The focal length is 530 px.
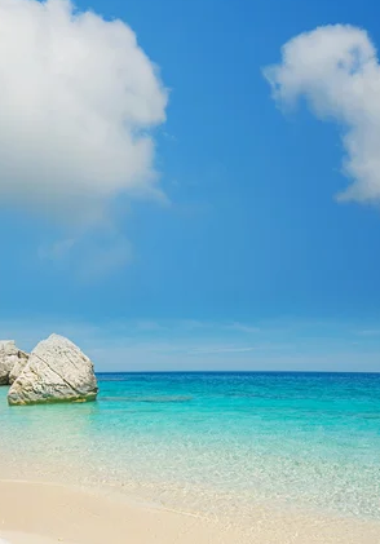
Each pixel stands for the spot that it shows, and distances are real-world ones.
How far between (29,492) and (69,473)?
6.58 feet

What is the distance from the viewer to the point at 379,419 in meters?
26.0

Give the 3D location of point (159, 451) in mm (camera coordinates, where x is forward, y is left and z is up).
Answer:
(15237, 871, -5062)

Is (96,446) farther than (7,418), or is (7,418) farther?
(7,418)

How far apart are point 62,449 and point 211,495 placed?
6553mm

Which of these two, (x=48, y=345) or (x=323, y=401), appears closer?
(x=48, y=345)

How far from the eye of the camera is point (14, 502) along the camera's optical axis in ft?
32.4

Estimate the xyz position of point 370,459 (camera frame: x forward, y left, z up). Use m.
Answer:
(14.78, -4.79, -5.01)

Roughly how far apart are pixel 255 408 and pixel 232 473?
734 inches

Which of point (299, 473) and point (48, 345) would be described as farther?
point (48, 345)

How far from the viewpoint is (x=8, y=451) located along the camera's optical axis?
15.2 m

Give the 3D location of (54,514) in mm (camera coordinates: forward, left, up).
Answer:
(9156, 2300, -4128)

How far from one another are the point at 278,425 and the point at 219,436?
4460mm

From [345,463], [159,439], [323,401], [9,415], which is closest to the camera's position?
[345,463]

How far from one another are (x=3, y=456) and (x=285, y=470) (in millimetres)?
7414

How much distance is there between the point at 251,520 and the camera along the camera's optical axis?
364 inches

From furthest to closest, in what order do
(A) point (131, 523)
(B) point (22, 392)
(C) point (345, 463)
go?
(B) point (22, 392)
(C) point (345, 463)
(A) point (131, 523)

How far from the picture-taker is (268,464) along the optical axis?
538 inches

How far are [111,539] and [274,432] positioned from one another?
12785 mm

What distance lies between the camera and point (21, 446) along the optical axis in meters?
16.1

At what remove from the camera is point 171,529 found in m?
8.67

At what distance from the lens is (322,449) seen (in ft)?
53.7

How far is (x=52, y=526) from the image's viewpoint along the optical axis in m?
8.58
